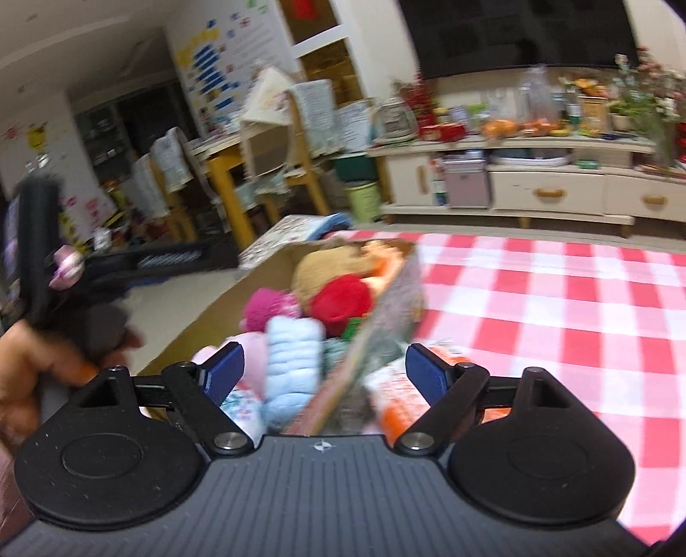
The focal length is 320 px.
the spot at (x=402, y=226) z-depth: 158.1 centimetres
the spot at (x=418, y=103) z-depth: 136.3 centimetres
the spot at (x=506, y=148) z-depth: 112.3 centimetres
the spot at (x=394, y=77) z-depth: 142.4 centimetres
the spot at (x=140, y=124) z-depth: 342.9 centimetres
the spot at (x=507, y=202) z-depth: 118.2 centimetres
